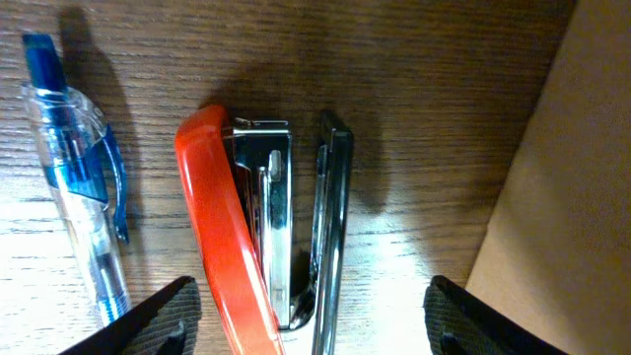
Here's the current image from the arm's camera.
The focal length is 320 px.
If the camera were centred on the orange stapler at (x=233, y=152) and should pan to centre the blue pen at (x=73, y=134), which pan direction would be an error, left or right?

Right.

Consider two statements: the blue pen at (x=73, y=134) is to the right of the orange stapler at (x=233, y=152), and the blue pen at (x=73, y=134) is to the left of the orange stapler at (x=233, y=152). Which statement fails, the second claim or the first claim?

The first claim.

